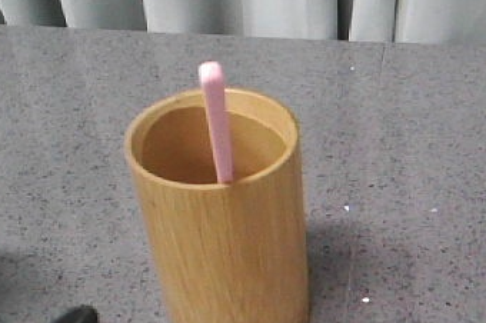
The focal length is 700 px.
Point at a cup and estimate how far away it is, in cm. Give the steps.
Position in the image: (229, 243)
Opposite edges: (147, 235), (304, 224)
Size in pixels = sqrt((304 - 147)^2 + (235 - 224)^2) = 157 px
Physical size: about 7.4 cm
Distance from the camera = focal length * physical size / size in pixels = 700 * 7.4 / 157 = 33.0 cm
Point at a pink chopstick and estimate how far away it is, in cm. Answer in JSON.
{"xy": [209, 72], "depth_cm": 21.9}
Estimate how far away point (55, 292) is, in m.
0.424
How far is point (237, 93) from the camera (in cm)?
35.6
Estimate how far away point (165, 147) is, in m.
0.356
